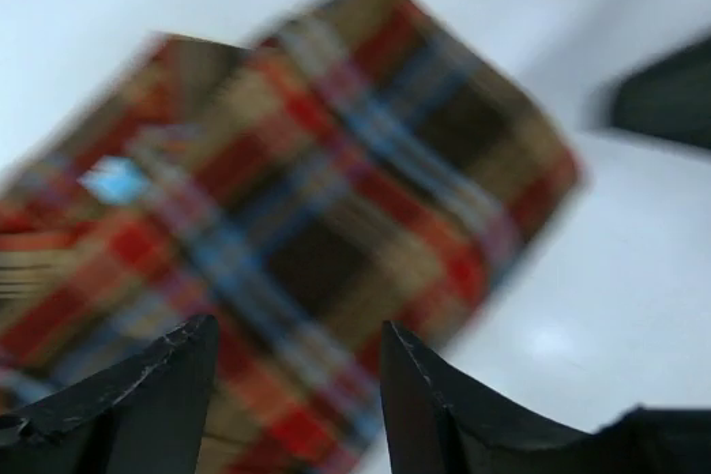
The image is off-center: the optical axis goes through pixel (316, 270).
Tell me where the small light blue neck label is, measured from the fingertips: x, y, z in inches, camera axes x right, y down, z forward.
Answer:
[-3.9, -2.5, 5.1]
